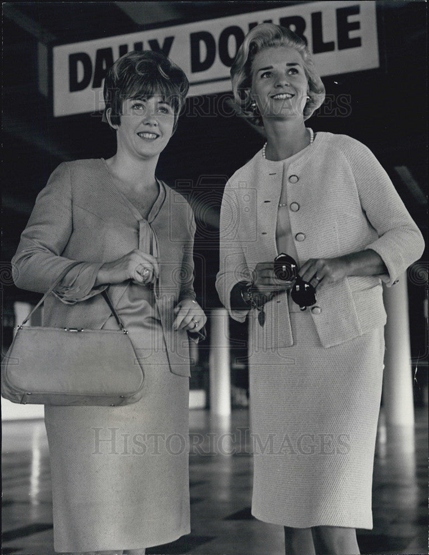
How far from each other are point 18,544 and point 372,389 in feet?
5.57

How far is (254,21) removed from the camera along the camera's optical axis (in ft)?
10.2

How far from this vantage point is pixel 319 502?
2588 millimetres

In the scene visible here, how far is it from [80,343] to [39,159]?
36.1 inches

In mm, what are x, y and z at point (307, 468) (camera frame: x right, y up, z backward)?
(372, -763, -2686)

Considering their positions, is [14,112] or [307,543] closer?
[307,543]

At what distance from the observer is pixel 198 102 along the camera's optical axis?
3.11m

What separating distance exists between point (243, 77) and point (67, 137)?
33.6 inches

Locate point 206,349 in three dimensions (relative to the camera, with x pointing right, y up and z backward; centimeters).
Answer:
(-3, -32, -294)

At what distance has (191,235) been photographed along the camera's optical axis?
118 inches

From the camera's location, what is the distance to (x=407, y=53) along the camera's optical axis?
3123 mm

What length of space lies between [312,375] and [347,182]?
81 cm

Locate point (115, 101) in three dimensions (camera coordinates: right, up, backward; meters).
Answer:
(-0.45, 0.80, -3.05)

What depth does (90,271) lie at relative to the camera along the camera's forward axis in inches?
111

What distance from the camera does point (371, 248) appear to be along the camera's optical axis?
270 cm

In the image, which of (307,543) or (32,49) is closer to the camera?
(307,543)

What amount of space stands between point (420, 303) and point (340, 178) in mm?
661

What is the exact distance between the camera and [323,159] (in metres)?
2.85

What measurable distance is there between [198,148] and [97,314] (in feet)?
2.93

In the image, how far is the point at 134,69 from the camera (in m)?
3.05
